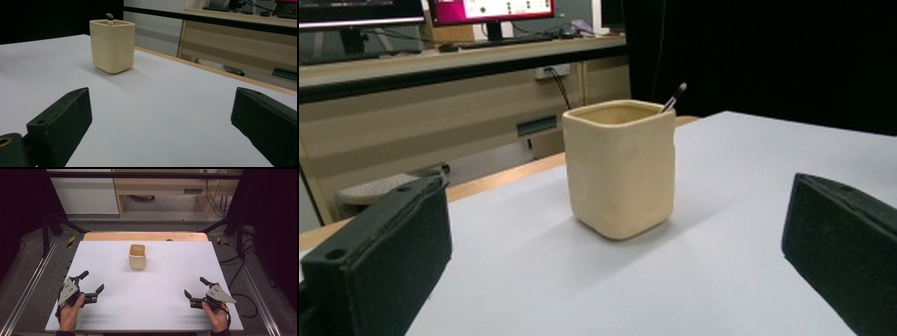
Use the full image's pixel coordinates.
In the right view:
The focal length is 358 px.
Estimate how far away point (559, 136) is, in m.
1.977
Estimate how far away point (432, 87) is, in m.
1.359
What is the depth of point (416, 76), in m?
1.033
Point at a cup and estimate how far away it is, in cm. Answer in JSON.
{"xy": [619, 168], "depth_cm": 28.6}
